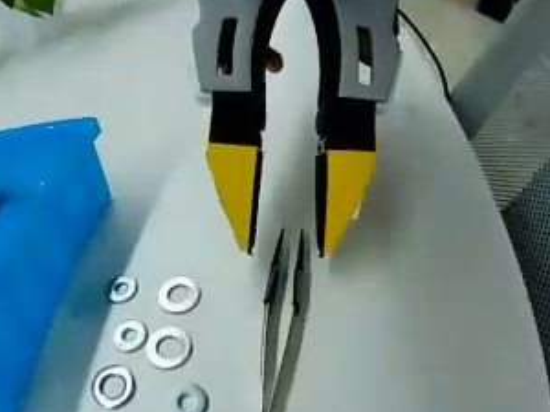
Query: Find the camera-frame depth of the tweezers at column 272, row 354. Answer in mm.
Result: 149 mm.
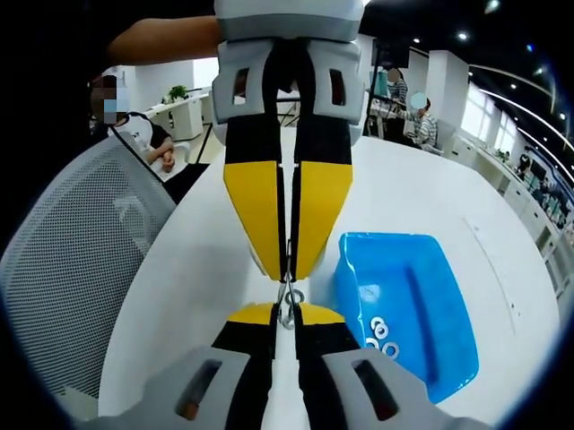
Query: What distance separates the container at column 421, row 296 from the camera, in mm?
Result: 164 mm.
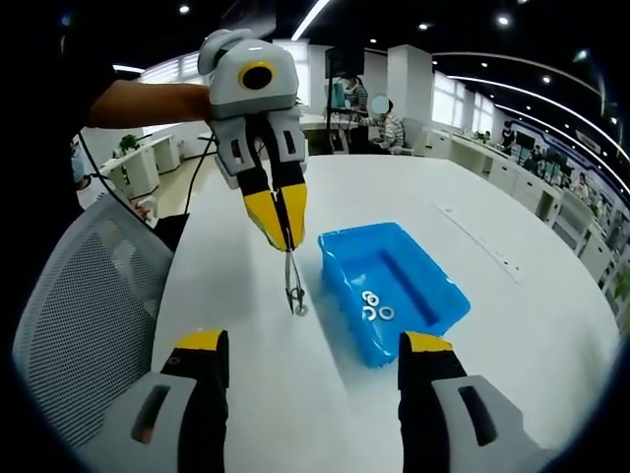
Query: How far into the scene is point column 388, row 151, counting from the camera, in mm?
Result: 1962 mm.
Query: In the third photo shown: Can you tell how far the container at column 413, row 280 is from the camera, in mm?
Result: 254 mm.
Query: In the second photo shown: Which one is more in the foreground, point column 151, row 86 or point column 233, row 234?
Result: Point column 233, row 234.
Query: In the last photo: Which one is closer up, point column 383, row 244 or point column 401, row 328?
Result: Point column 401, row 328.
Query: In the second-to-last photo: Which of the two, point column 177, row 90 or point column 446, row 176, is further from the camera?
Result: Point column 177, row 90.
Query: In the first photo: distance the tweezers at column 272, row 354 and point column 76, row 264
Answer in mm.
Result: 112 mm.
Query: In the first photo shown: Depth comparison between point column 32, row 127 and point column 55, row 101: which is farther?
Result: Point column 55, row 101.
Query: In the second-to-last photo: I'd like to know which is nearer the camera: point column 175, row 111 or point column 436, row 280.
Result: Point column 436, row 280.
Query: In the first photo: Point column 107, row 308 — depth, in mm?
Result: 165 mm.
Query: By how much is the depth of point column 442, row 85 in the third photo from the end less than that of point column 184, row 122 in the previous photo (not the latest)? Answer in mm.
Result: 2270 mm.
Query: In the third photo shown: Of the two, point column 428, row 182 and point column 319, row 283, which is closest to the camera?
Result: Point column 319, row 283.
